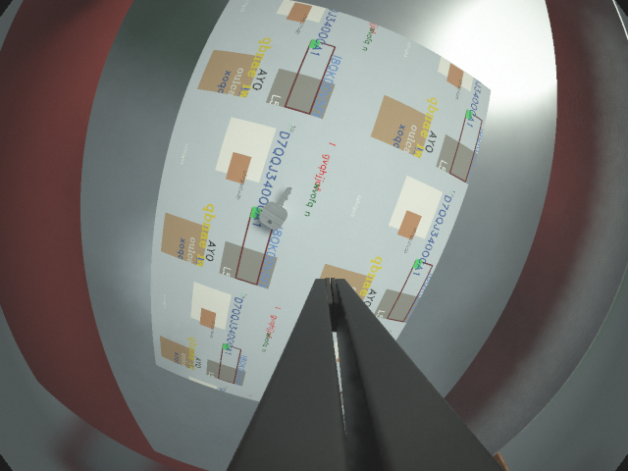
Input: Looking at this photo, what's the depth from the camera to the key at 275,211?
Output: Around 0.212 m.
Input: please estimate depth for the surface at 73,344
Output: Around 1.217 m.
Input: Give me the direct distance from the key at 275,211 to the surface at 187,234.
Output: Around 0.095 m.
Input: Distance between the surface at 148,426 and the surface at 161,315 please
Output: Around 0.423 m.
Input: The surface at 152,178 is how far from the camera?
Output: Around 0.201 m.
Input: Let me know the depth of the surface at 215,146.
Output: Around 0.197 m.
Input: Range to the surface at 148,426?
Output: Around 0.339 m.
